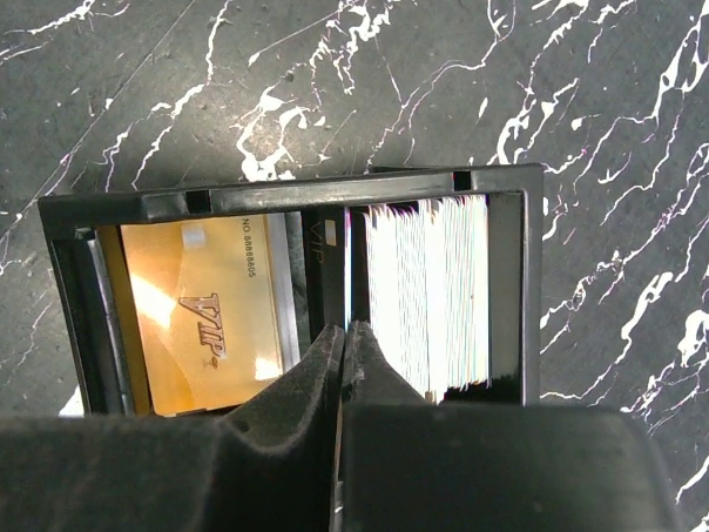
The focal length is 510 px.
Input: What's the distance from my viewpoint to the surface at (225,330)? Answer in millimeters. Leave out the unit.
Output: 219
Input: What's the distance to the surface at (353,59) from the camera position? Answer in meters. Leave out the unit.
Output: 0.238
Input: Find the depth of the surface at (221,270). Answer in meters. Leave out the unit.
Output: 0.213
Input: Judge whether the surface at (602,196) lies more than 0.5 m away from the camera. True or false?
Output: False
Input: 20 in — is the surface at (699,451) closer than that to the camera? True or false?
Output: True
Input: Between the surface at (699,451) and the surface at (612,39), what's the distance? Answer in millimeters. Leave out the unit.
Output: 296
